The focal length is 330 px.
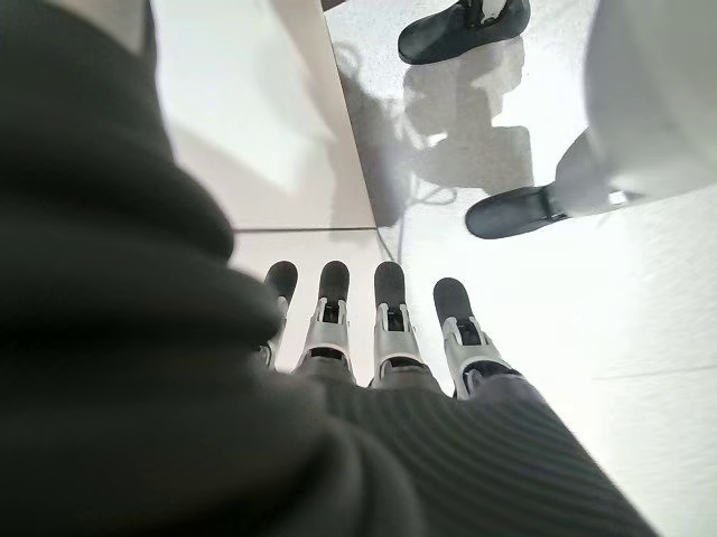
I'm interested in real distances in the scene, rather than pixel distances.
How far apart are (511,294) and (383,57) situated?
1.476 ft

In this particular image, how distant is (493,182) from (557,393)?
35.1cm

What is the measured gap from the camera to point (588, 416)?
20.41 inches

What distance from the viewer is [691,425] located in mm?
465

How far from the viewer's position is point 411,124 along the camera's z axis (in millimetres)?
561

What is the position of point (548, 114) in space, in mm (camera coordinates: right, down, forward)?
(322, -233, 490)

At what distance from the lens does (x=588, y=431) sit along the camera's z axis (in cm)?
52.1

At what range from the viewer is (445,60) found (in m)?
0.53

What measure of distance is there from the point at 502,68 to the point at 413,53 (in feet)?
0.45

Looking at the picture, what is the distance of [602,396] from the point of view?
20.01 inches

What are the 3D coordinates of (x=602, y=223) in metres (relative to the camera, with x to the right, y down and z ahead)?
(0.391, -0.070, 0.478)

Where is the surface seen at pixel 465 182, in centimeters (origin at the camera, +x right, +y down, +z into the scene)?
(21.9, -14.5, 54.2)

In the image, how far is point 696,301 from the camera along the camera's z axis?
44.3cm

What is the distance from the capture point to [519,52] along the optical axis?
0.49 meters

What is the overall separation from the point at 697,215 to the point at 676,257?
0.199 ft

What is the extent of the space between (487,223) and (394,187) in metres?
0.16

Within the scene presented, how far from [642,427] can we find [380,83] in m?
0.69

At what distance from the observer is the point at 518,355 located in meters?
0.54
